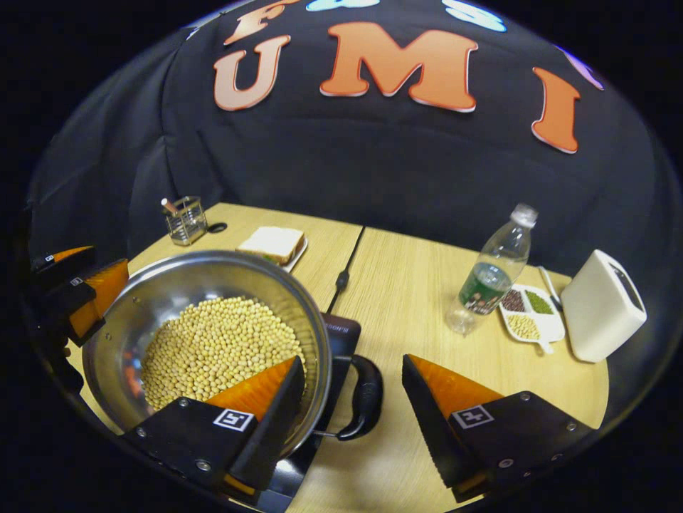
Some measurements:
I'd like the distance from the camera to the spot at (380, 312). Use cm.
36.0 cm
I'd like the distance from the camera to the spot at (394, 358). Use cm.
27.9 cm
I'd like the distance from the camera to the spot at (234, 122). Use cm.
59.4 cm
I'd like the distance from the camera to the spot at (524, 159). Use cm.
39.6 cm
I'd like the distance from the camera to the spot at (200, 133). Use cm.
59.7 cm
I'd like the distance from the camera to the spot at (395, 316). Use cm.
35.2 cm
